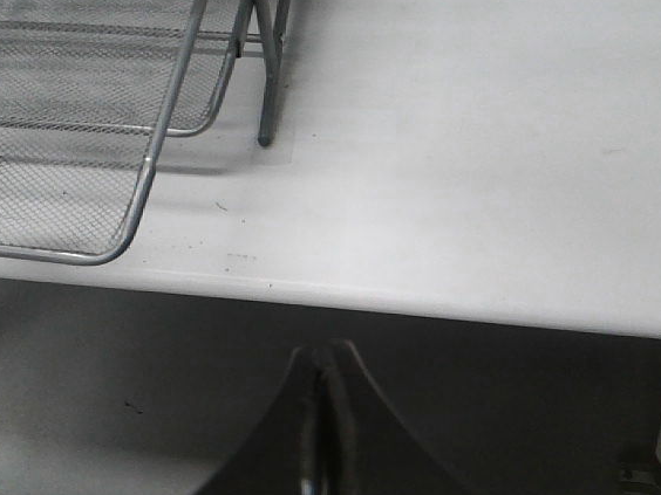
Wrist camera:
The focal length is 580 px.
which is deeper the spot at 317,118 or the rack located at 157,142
The spot at 317,118 sits farther back.
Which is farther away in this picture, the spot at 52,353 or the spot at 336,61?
It's the spot at 52,353.
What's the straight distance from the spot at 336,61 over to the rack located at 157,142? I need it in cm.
Somewhere around 20.9 centimeters.
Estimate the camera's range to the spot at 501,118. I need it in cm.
Roughly 42.3 centimeters.
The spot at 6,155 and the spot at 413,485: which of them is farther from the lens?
The spot at 6,155 is further.
